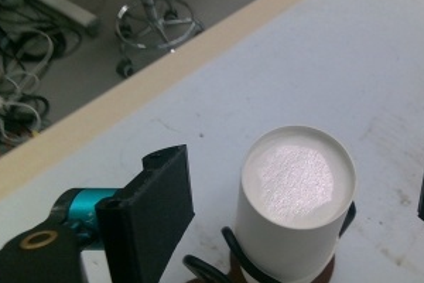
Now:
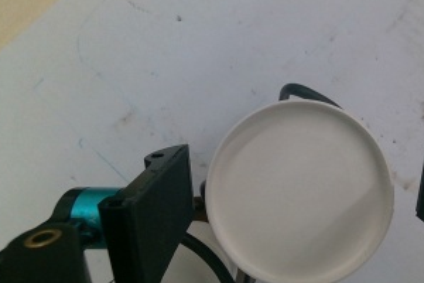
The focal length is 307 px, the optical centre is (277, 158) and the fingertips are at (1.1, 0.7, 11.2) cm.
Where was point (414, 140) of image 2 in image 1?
[398, 221]
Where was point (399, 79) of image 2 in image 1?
[376, 174]
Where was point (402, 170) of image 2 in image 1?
[392, 247]
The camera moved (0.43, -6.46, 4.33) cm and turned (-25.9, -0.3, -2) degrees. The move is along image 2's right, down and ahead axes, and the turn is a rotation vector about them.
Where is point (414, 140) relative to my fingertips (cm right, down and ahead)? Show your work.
Match in image 1: (398, 221)
Lens distortion: small
With the camera's turn undone = (398, 221) rotated by (25.9, 0.3, 2) degrees = (401, 84)
Parallax in y = 84 - 140 = -56 px
Pixels from centre = 84 - 158 = -74 px
Depth = (focal length × move down - pixels from centre × move ahead) / parallax = (307 × (-6.46) - (-74) × 4.33) / (-56) = (-1983.22 - (-320.42)) / (-56) = -1662.8 / (-56) = 29.7 cm
Right of the camera ≈ 13.4 cm
Down from the camera ≈ -1.7 cm
From the fingertips = (right, down, depth) - fingertips = (13.4, -1.7, 29.7) - (1.1, 0.7, 11.2) = (12.3, -2.4, 18.5) cm
Is that point where the fingertips would close? no
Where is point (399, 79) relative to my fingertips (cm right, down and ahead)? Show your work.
Match in image 1: (376, 174)
Lens distortion: small
With the camera's turn undone = (376, 174) rotated by (25.9, 0.3, 2) degrees = (388, 32)
Parallax in y = 32 - 79 = -47 px
Pixels from centre = 32 - 158 = -126 px
Depth = (focal length × move down - pixels from centre × move ahead) / parallax = (307 × (-6.46) - (-126) × 4.33) / (-47) = (-1983.22 - (-545.58)) / (-47) = -1437.64 / (-47) = 30.6 cm
Right of the camera = (x - centre x) × depth / focal length = (399 - 277) × 30.6 / 307 = 12.2 cm
Down from the camera = (y - centre y) × depth / focal length = (79 - 158) × 30.6 / 307 = -7.9 cm
From the fingertips = (right, down, depth) - fingertips = (12.2, -7.9, 30.6) - (1.1, 0.7, 11.2) = (11.1, -8.6, 19.4) cm
Is that point where the fingertips would close? no
